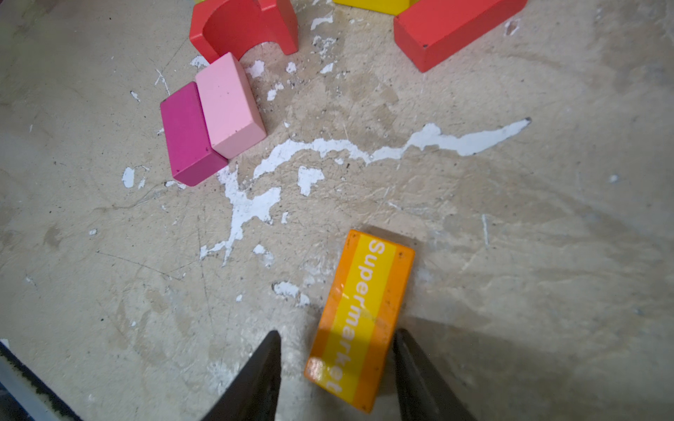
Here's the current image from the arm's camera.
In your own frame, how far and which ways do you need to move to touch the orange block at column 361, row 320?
Right: 10 mm, up: 11 mm, forward: 2 mm.

